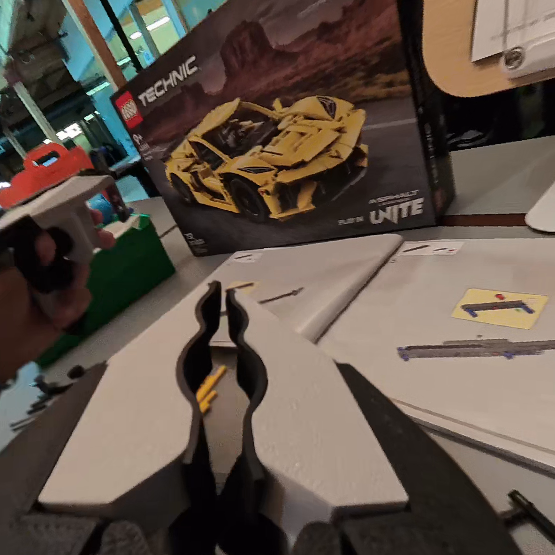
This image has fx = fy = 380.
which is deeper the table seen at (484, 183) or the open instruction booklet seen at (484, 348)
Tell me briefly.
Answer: The table is the more distant one.
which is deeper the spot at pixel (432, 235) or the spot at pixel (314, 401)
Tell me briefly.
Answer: The spot at pixel (432, 235) is the more distant one.
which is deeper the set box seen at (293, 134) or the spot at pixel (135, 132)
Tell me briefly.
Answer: The spot at pixel (135, 132) is the more distant one.
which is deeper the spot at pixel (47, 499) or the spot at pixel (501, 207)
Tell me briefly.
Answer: The spot at pixel (501, 207) is the more distant one.
